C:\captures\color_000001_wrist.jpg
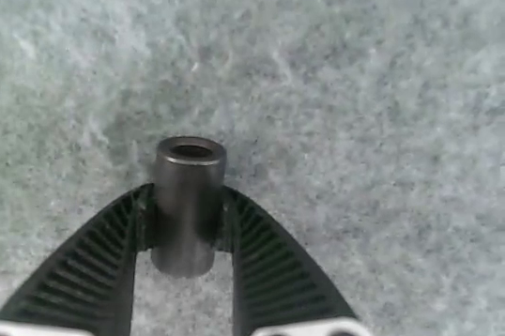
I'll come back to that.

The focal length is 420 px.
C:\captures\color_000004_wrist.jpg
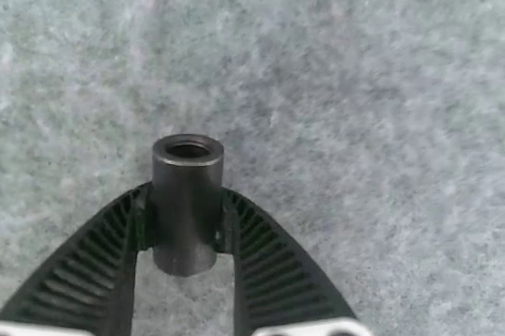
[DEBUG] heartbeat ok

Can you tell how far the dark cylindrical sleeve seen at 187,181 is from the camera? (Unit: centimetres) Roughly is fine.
11
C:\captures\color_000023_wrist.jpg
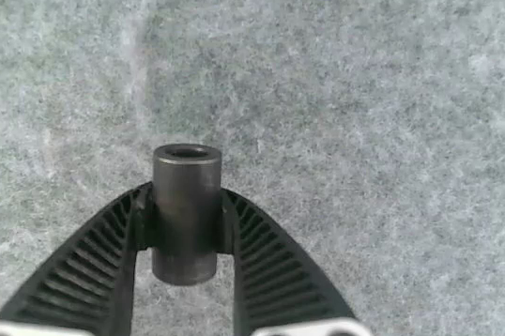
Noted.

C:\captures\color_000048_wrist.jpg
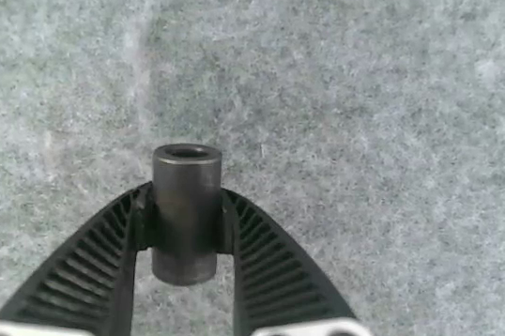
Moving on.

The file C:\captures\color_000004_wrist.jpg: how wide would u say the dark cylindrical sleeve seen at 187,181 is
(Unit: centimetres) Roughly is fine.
2
